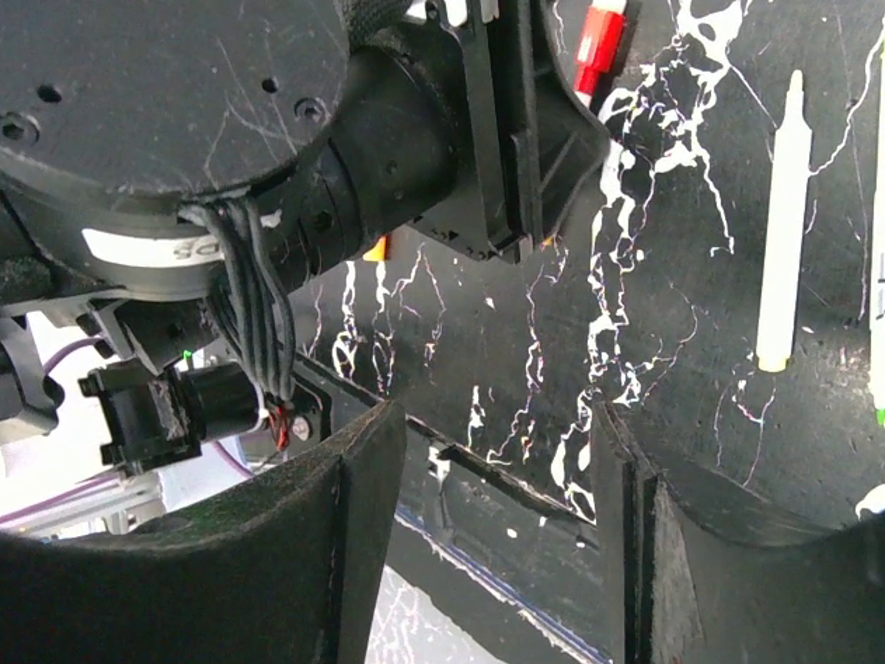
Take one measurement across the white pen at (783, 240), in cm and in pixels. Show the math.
True span ≈ 11.3 cm
Edge pixels: (772, 371), (799, 71)
Span in the image = √((799 − 772)² + (371 − 71)²) = 301 px
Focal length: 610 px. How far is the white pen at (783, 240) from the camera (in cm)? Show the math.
Depth = focal length × true span ÷ span in the image = 610 × 11.3 ÷ 301 = 22.9 cm
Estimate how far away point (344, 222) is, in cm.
17.1
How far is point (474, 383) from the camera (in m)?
0.363
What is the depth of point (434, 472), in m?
0.407
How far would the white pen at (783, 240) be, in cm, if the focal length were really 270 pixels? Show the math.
Depth = focal length × true span ÷ span in the image = 270 × 11.3 ÷ 301 = 10.1 cm
